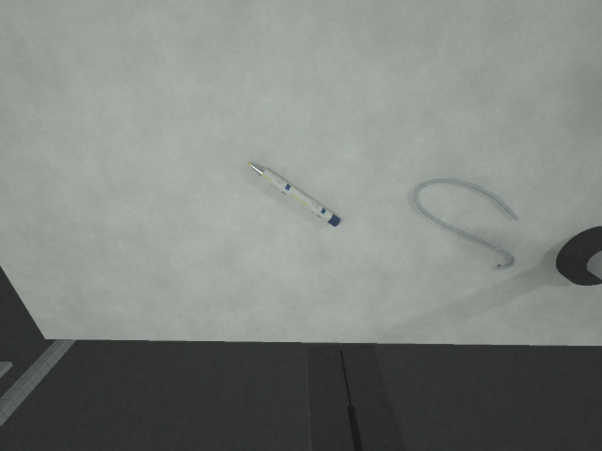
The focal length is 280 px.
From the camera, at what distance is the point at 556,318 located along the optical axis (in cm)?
45.3

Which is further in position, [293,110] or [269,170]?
[269,170]

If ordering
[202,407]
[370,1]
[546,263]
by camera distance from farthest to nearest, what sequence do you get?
[202,407], [546,263], [370,1]

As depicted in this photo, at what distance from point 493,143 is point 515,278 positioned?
222 mm

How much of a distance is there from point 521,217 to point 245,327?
44.2 centimetres

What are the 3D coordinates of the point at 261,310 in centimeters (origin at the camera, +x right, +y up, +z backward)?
(-6.4, -13.9, -44.9)

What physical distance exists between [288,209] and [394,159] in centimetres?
14.6

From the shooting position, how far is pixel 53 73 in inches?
11.54

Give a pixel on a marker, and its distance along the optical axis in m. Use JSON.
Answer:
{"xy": [295, 194], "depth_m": 0.341}

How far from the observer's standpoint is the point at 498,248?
384 mm

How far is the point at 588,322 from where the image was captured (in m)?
0.456

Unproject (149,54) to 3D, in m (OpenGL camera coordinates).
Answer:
(-0.157, 0.177, -0.284)

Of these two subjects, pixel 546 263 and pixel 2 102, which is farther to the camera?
pixel 546 263

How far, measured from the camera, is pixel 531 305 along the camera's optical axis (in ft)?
1.443

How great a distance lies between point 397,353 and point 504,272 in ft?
4.991

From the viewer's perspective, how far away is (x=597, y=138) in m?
0.319

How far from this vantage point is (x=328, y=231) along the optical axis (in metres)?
0.380

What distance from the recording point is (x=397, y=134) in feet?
1.048
